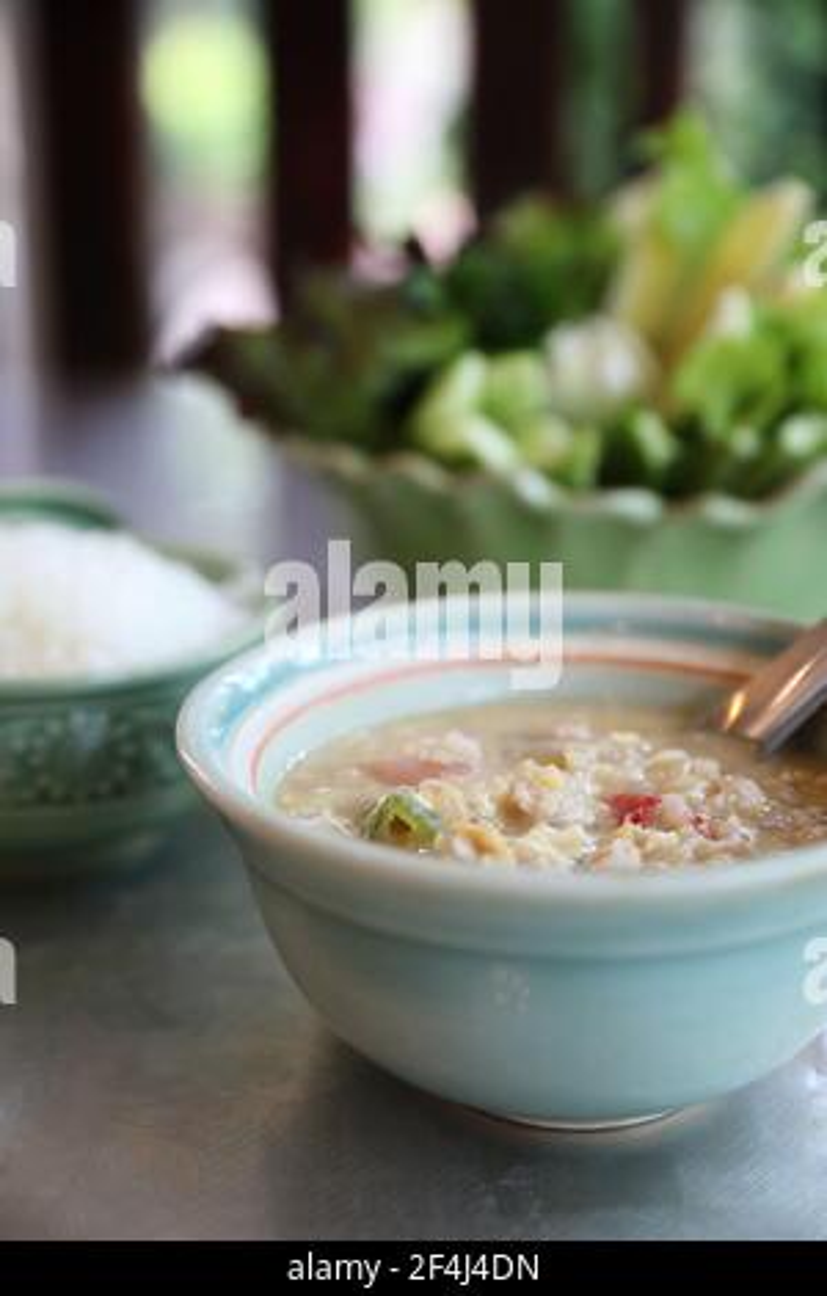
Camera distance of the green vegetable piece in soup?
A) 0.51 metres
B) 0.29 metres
A
